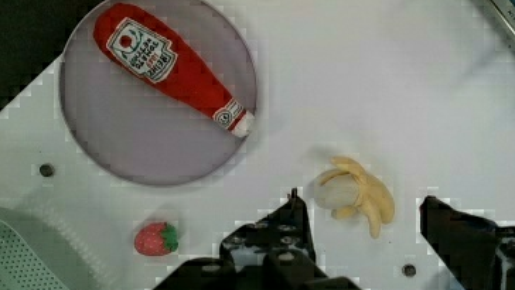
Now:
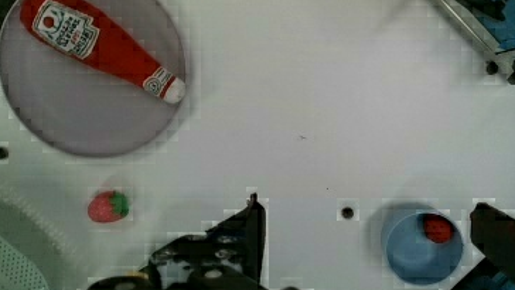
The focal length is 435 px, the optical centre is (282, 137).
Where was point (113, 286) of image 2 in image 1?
on the gripper
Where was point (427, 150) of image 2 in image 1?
[347, 103]
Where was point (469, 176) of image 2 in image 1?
[386, 134]
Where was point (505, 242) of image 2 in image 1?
on the gripper
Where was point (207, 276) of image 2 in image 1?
on the gripper
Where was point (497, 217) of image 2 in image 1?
on the gripper
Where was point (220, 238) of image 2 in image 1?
on the gripper
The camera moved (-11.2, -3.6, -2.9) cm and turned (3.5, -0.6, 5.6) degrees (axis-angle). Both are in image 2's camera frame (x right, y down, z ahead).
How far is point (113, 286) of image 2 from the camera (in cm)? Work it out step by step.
In image 1: it moves with the camera, so can't triangulate
Depth by eye ≈ 9.5 cm
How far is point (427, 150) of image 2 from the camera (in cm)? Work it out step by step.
In image 1: (347, 103)
Lens distortion: small
With the camera's turn undone = (347, 103) rotated by (-3.5, 0.6, -5.6) degrees = (349, 123)
Parallax in x = 349 - 427 = -78 px
Pixels from centre = 349 - 282 = 67 px
Depth = (focal length × move right - pixels from centre × move ahead) / parallax = (435 × (-11.2) - 67 × (-2.9)) / (-78) = (-4872 - (-194.3)) / (-78) = -4677.7 / (-78) = 60.0 cm
